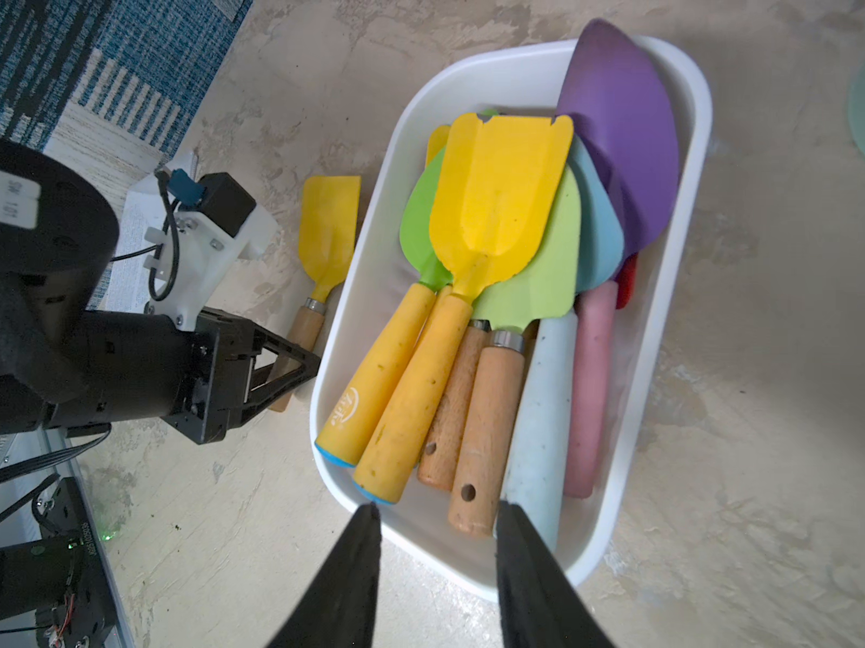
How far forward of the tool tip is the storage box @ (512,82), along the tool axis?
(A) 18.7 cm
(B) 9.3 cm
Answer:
(A) 18.7 cm
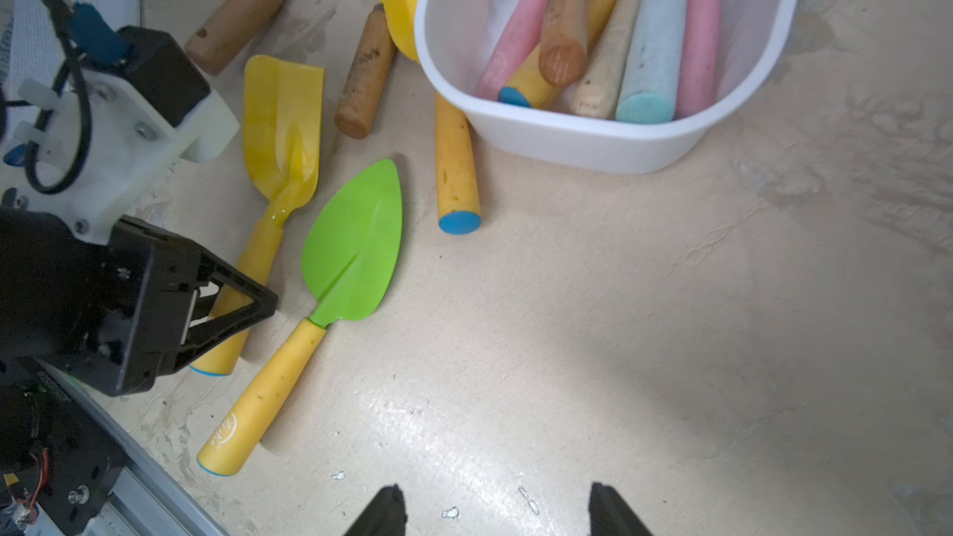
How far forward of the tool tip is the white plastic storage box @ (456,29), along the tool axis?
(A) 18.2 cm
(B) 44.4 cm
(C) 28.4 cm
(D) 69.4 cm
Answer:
(A) 18.2 cm
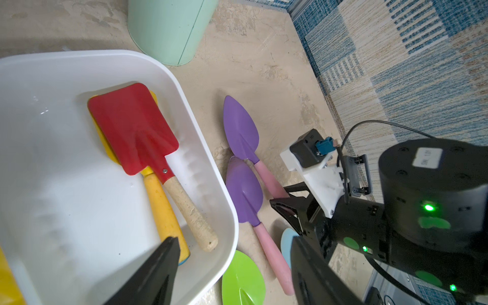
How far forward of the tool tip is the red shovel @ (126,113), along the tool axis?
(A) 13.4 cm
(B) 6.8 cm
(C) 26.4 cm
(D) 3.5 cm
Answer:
(A) 13.4 cm
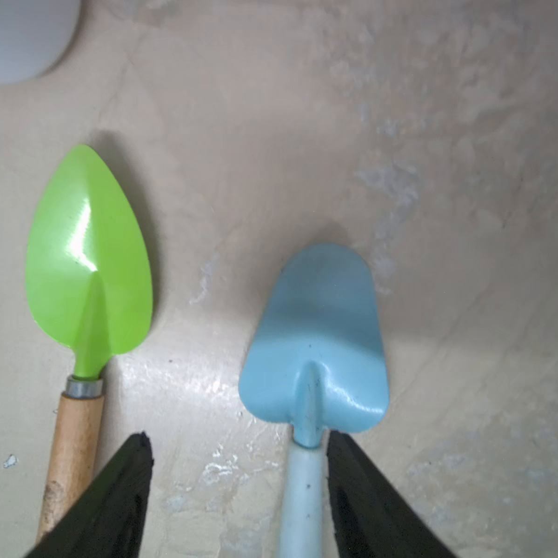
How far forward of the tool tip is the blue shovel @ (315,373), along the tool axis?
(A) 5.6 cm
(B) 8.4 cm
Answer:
(A) 5.6 cm
